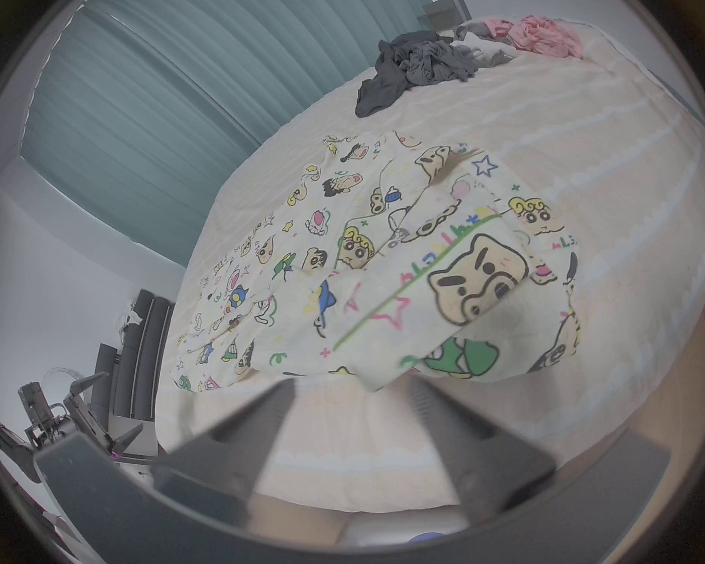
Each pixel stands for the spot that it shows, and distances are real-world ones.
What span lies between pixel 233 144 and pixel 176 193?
2.309 feet

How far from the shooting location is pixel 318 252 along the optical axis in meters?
0.24

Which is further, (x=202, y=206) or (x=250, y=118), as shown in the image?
(x=202, y=206)

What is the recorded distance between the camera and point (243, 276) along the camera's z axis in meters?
0.33

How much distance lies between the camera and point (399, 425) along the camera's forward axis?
0.12 meters

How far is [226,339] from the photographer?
253 millimetres

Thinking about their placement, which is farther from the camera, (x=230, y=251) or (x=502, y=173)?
(x=230, y=251)

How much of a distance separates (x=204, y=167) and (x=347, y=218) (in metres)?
1.73

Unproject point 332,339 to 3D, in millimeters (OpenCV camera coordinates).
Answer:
(-15, 43, 143)

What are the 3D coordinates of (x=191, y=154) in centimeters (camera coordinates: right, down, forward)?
(-122.6, -97.8, 106.3)

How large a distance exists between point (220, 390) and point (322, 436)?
19.4 cm

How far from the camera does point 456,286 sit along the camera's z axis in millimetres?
103

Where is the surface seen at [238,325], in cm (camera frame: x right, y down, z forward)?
(-15.9, 6.2, 24.8)

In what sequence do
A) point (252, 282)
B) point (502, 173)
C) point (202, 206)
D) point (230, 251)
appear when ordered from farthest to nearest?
point (202, 206)
point (230, 251)
point (252, 282)
point (502, 173)

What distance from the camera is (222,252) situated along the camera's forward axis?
457mm

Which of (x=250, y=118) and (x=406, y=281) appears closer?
(x=406, y=281)

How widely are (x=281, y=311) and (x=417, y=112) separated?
1.276ft

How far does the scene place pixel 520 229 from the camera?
127mm

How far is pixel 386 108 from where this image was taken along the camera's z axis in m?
0.35

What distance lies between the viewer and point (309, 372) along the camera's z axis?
6.21 inches

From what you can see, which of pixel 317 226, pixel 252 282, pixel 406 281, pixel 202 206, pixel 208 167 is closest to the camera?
pixel 406 281

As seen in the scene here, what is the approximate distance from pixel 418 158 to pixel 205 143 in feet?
5.57

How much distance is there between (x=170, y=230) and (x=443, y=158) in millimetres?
2357
